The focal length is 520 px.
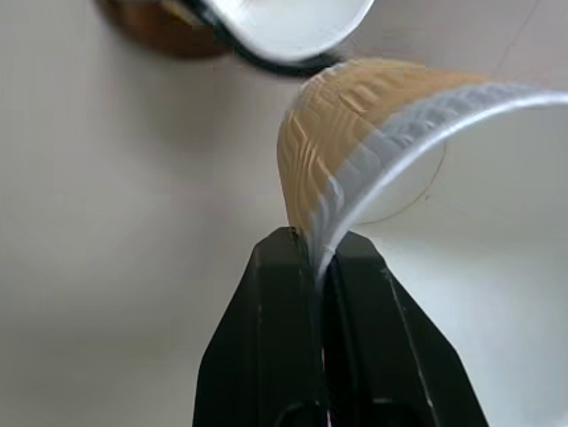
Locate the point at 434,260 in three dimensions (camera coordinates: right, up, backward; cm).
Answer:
(4.0, -1.2, -14.3)

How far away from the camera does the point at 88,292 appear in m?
0.304

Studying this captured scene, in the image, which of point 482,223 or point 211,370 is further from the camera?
point 482,223

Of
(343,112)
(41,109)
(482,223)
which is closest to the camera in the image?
(343,112)

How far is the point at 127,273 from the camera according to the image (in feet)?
1.021

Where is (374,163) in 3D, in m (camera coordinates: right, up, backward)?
(0.014, 0.008, -0.081)

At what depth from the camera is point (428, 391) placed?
6.4cm

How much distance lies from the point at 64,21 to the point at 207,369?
8.85 inches

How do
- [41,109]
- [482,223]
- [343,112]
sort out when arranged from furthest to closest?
[41,109], [482,223], [343,112]

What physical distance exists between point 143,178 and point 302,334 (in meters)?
0.238

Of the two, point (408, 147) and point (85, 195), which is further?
point (85, 195)

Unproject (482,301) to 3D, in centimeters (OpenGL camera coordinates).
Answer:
(4.7, -2.1, -12.9)

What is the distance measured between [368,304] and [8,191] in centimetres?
24.2

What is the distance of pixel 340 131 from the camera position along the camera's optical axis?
97 mm

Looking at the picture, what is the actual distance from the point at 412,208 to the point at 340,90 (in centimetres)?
5.2

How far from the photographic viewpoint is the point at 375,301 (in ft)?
0.240

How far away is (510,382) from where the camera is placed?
0.365 ft

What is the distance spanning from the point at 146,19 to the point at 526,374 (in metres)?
0.227

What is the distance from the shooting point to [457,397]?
0.065 meters

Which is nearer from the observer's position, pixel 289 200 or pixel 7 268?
pixel 289 200

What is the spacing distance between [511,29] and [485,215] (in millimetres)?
301

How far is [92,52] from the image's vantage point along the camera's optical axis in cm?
24.8

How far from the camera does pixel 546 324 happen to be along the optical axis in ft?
0.381
